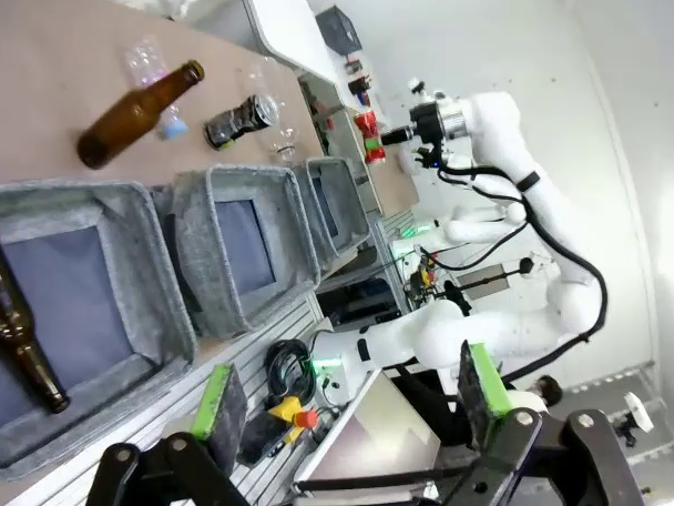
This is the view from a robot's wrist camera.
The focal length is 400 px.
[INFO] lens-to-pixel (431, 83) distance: 3.21 m
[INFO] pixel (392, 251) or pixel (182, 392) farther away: Pixel (392, 251)
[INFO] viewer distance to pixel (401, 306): 2.05 m
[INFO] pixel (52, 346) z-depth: 0.32 m
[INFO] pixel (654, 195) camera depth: 2.37 m
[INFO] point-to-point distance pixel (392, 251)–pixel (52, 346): 1.81 m
